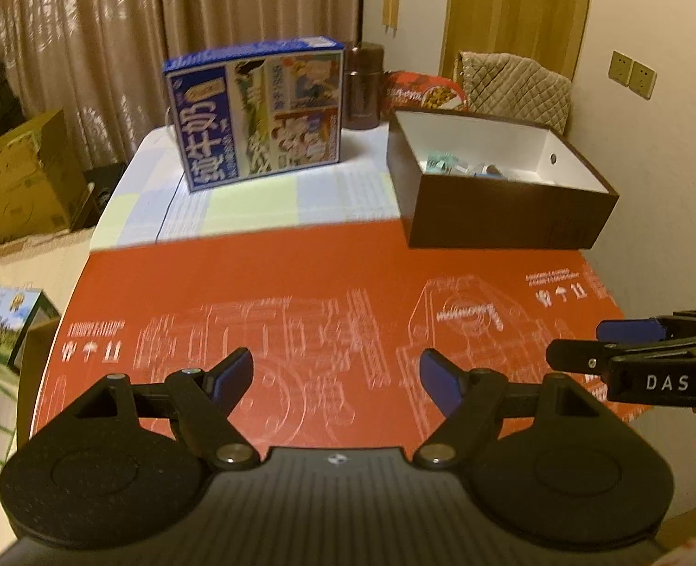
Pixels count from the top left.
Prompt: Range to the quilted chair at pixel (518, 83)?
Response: It's roughly 75.1 centimeters from the lens.

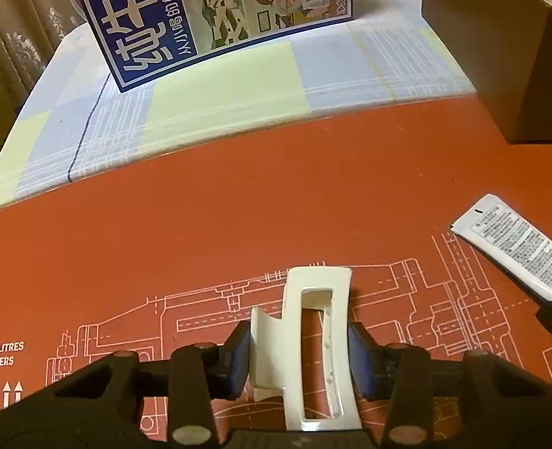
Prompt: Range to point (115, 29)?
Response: It's roughly 30.1 centimeters from the lens.

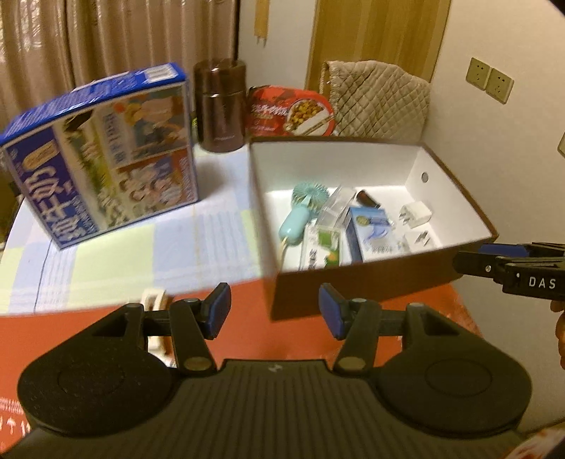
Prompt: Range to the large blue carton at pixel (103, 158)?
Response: It's roughly 29.6 centimeters from the lens.

